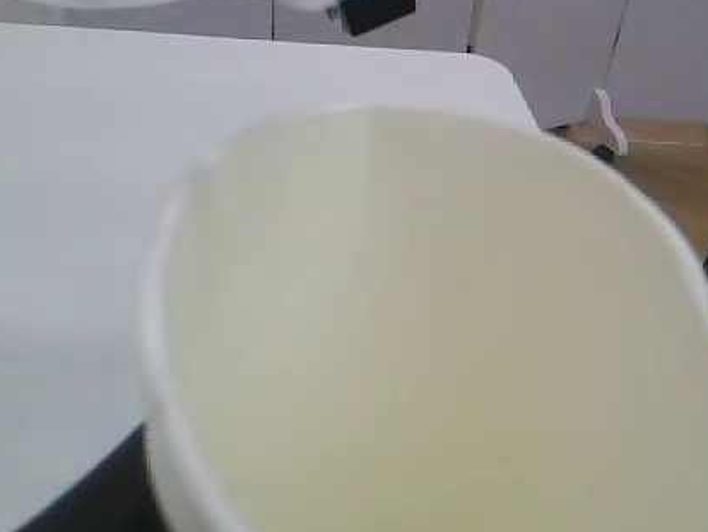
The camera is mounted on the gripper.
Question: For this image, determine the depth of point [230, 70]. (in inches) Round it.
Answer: 20 in

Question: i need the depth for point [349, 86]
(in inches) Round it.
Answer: 20 in

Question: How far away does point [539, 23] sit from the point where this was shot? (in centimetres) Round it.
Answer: 200 cm

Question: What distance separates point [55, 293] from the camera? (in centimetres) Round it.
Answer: 32 cm

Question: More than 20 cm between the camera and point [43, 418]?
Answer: Yes

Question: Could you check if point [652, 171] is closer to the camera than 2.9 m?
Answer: Yes

